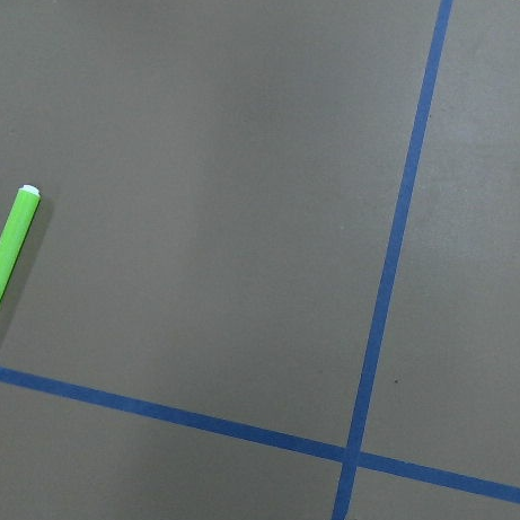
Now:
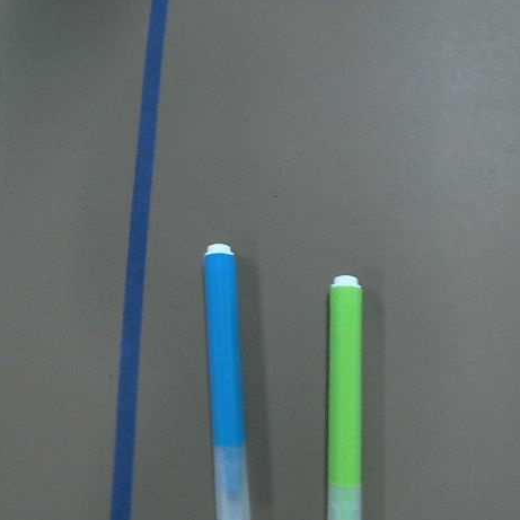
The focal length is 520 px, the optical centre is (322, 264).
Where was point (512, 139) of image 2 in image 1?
[174, 121]
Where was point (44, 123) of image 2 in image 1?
out of view
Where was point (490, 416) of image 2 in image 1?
[98, 289]
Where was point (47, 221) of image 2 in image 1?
out of view
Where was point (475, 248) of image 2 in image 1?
[126, 185]
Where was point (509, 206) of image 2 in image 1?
[157, 163]
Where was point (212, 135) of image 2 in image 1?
out of view
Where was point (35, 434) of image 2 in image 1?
out of view
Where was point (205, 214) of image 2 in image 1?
out of view
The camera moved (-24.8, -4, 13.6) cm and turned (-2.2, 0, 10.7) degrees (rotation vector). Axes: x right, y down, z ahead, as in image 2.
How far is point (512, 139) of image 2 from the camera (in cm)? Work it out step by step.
Match in image 1: (174, 121)
Lens distortion: small
With the camera's turn undone = (174, 121) rotated by (2.2, 0, -10.7) degrees = (146, 130)
Shift in x = 146 − 512 = -366 px
Pixels from centre = 146 − 322 = -176 px
Depth = (focal length × move right − pixels from centre × move ahead) ÷ shift = (520 × (-24.8) − (-176) × 13.6) ÷ (-366) = (-12896 − (-2393.6)) ÷ (-366) = -10502.4 ÷ (-366) = 28.7 cm
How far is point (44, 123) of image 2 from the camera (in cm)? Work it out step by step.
Match in image 1: out of view, so can't triangulate
Depth by eye ≈ 30.2 cm
